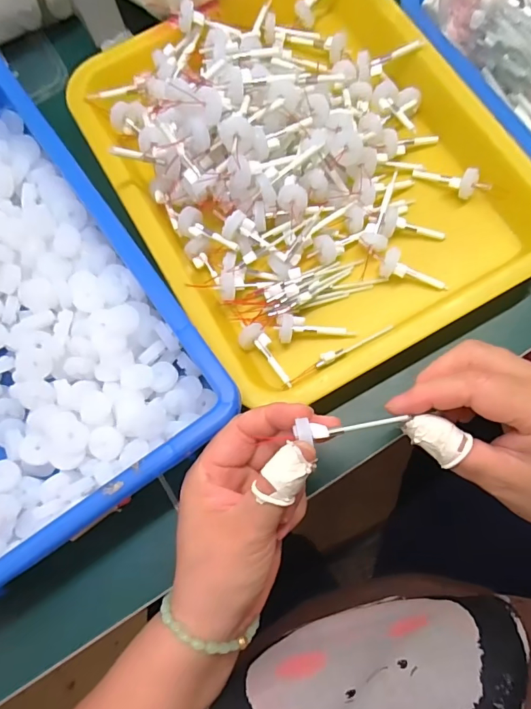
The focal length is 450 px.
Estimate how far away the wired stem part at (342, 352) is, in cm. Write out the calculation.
Edges: (314, 365), (392, 326)
Actual size ≈ 6.1 cm
Size in the image = √((392 - 314)² + (365 - 326)²) = 87 px
Depth = focal length × actual size / size in the image = 450 × 6.1 / 87 = 31.6 cm
